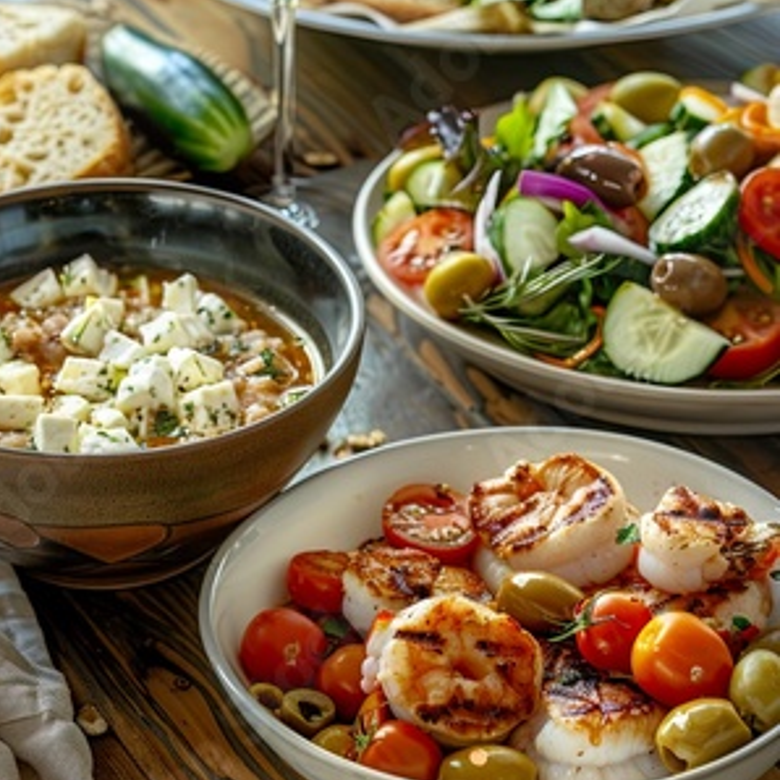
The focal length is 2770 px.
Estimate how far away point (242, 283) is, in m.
0.92
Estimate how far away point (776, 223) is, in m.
0.93
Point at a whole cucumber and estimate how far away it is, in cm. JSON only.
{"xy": [176, 100], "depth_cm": 103.5}
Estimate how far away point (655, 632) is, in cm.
78.5
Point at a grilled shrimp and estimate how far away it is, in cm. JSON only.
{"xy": [456, 668], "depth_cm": 77.9}
